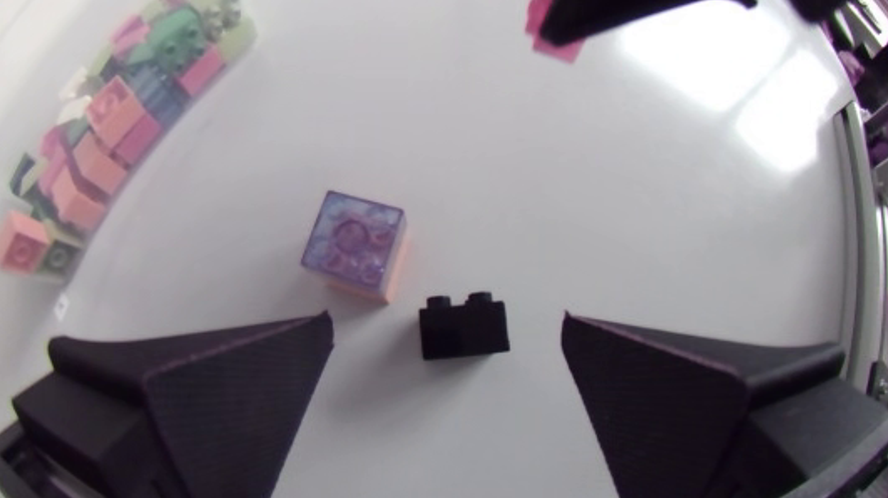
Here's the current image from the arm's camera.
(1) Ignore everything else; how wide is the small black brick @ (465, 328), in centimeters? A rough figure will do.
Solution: ~2 cm
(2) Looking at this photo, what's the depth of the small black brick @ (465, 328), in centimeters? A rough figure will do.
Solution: ~13 cm
